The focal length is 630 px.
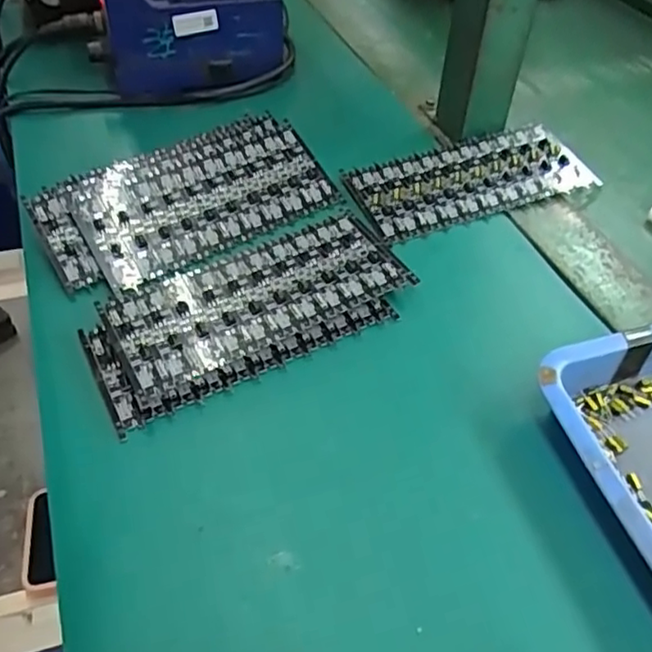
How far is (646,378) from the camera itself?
0.329 metres

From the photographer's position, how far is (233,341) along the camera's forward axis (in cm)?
33.8

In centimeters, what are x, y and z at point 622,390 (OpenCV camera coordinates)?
(15.2, 3.3, 32.3)

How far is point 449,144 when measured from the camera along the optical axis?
47.3cm

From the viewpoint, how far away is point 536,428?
0.315 m

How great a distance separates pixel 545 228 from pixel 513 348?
0.376 ft

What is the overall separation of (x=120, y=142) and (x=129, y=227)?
0.183 meters

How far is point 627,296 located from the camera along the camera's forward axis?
37.8 centimetres

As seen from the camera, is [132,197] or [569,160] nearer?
[132,197]

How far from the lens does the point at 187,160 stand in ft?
1.434

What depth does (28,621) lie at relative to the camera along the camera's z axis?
42.5cm

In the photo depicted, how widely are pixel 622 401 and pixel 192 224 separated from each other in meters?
0.275

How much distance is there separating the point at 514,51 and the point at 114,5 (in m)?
0.307

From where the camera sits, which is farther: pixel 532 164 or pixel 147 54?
pixel 147 54

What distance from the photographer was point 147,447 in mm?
312

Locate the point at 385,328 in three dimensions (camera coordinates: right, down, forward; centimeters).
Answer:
(3.4, 0.2, 36.1)

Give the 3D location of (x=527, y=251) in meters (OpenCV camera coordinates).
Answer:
(0.130, -0.048, 0.406)

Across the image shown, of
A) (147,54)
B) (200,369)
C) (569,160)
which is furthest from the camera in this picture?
(147,54)

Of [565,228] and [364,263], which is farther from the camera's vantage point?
[565,228]

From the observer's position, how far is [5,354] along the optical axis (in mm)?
612

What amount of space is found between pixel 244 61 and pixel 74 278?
0.264 m

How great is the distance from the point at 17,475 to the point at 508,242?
43.1 centimetres

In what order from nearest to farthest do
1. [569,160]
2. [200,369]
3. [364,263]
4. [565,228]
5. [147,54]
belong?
[200,369] → [364,263] → [565,228] → [569,160] → [147,54]
